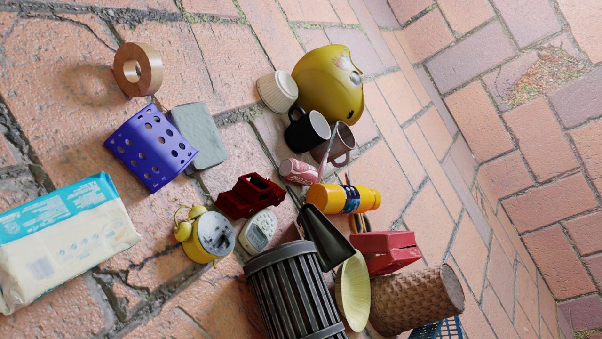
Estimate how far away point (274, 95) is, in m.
1.12
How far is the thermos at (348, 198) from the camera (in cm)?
113.1
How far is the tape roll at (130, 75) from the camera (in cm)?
76.2
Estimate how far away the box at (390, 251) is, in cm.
114.2
